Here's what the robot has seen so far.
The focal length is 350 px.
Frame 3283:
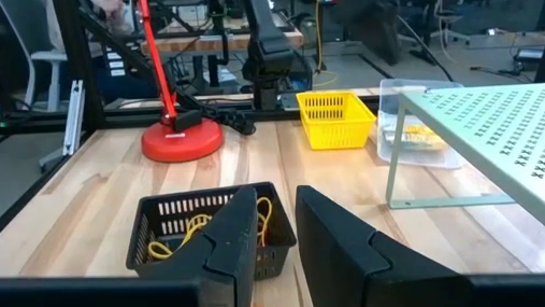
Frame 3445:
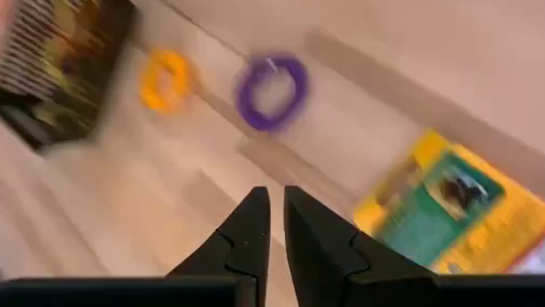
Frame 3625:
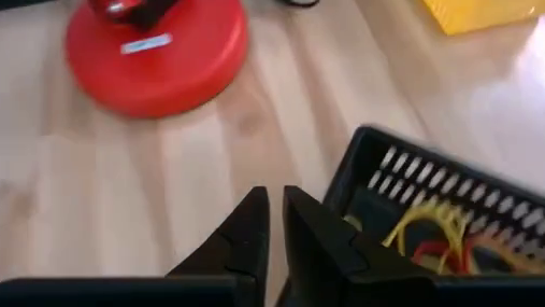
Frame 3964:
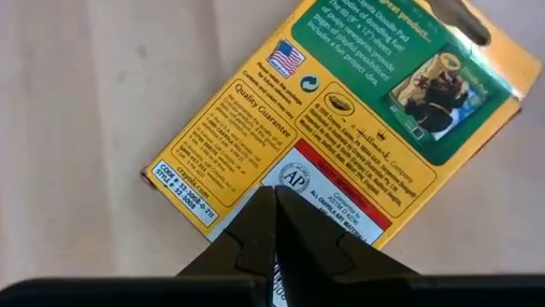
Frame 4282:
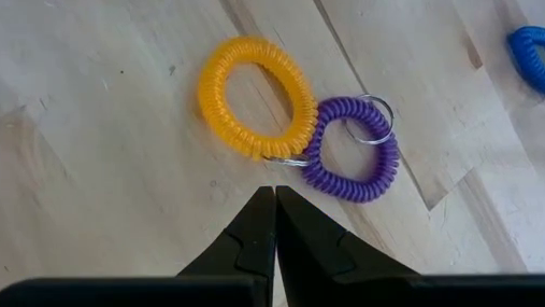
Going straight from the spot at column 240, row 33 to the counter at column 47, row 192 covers 0.10 meters.
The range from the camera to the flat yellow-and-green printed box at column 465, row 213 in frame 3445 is 0.19 meters.
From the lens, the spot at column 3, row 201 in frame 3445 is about 0.39 meters away.
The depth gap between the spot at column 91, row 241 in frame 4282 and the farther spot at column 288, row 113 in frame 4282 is 0.03 meters.
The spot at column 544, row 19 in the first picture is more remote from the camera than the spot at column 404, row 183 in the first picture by 3.40 meters.
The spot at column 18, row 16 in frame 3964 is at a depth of 0.12 meters.
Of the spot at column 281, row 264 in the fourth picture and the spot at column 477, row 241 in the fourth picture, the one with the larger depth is the spot at column 477, row 241 in the fourth picture.
